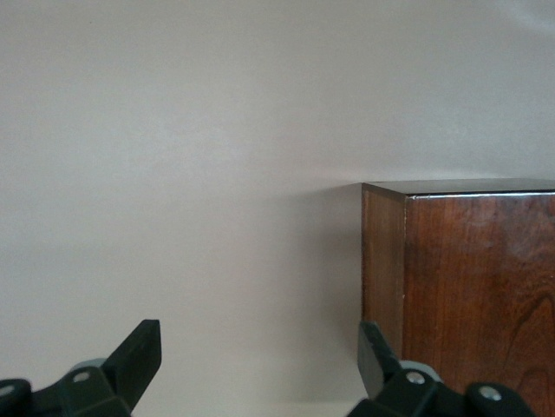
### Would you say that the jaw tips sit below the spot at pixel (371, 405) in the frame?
No.

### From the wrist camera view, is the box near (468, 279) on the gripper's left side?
no

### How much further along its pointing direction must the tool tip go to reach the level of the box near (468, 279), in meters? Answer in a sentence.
Depth-wise, along the approach, the box near (468, 279) lies in front of the fingers by 0.20 meters.

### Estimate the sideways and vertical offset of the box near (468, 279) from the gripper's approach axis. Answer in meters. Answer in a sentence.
The sideways and vertical offset from the gripper's axis to the box near (468, 279) is 0.22 meters right and 0.03 meters down.

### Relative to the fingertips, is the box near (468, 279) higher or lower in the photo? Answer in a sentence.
In the photo, the box near (468, 279) appears higher than the fingertips.

